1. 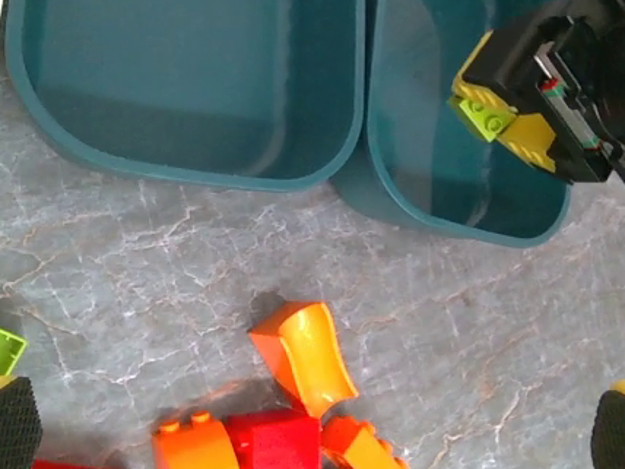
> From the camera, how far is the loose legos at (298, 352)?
30.5cm
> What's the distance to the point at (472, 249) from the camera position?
41.4cm
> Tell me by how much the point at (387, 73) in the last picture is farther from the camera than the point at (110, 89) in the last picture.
9.6cm
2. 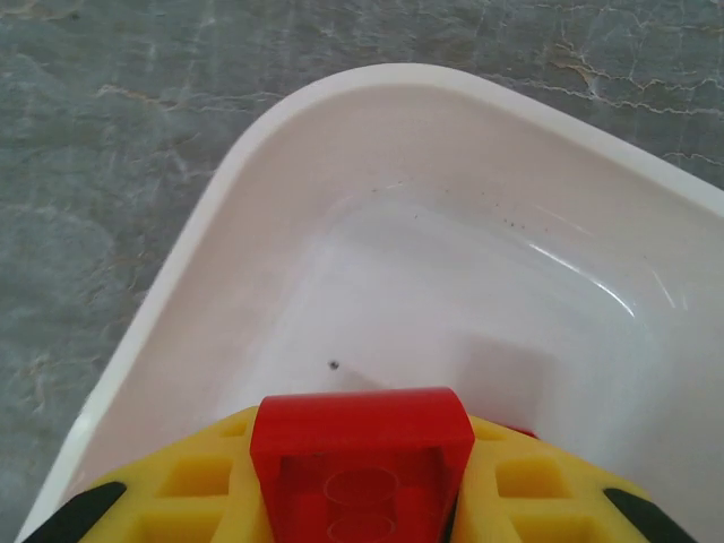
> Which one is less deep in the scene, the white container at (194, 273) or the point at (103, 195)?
The white container at (194, 273)
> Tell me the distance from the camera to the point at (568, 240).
14.4cm
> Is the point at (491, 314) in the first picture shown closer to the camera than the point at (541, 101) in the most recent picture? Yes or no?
No
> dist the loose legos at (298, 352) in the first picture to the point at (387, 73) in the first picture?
19.7cm
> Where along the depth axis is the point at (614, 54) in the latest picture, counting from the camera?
16.6cm
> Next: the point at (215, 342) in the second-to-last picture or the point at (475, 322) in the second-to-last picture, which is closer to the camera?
The point at (215, 342) in the second-to-last picture
